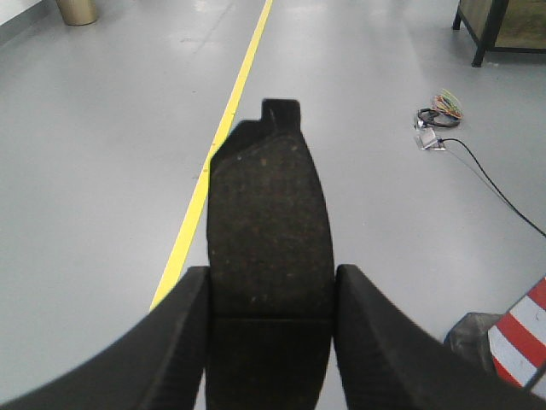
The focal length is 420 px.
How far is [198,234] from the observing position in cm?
151.5

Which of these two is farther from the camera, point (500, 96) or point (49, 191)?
point (500, 96)

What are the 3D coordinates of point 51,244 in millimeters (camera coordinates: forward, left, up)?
(1486, 775, -183)

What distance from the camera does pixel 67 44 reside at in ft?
9.366

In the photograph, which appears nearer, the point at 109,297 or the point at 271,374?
the point at 271,374

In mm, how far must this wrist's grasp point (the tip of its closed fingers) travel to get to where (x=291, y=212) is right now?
37

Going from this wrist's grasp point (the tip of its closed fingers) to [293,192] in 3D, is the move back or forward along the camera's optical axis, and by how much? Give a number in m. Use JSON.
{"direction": "forward", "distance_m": 0.030}

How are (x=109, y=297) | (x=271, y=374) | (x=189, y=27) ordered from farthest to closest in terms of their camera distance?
1. (x=189, y=27)
2. (x=109, y=297)
3. (x=271, y=374)

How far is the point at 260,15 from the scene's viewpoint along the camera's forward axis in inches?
128.10

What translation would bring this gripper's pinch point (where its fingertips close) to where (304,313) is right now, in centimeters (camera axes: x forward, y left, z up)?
(1.4, -1.0, -0.8)

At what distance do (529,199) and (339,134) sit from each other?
0.825m

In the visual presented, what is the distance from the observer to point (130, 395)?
6.1 centimetres

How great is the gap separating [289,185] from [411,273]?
1348 millimetres

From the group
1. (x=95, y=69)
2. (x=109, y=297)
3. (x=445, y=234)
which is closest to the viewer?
(x=109, y=297)

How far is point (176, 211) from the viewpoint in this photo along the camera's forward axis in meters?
1.610

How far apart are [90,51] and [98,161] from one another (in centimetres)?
126.7

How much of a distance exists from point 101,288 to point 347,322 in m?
1.388

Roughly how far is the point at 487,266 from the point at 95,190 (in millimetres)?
1474

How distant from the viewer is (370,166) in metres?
1.830

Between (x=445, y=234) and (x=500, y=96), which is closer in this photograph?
(x=445, y=234)

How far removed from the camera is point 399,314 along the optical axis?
9.0cm

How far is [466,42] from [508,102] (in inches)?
31.86

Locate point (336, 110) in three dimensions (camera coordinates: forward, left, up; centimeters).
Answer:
(218.8, -32.5, 42.3)

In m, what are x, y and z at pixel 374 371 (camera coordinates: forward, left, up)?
(0.085, -0.020, -0.036)

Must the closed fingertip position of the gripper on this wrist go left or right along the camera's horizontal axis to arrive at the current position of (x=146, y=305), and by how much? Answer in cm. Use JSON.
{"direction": "left", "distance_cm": 38.9}

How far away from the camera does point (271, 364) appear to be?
141 millimetres

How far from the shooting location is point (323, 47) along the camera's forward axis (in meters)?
2.802
